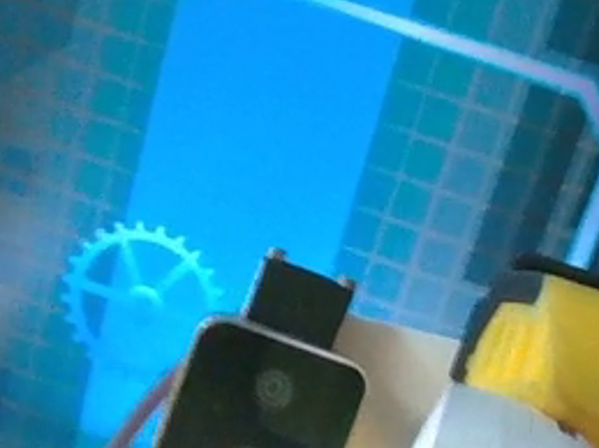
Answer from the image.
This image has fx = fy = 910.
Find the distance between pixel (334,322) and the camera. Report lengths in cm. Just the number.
21.6
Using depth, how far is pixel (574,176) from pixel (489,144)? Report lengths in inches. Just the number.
3.0
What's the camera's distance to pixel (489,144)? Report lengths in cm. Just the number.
74.5
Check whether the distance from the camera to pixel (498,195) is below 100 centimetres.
yes
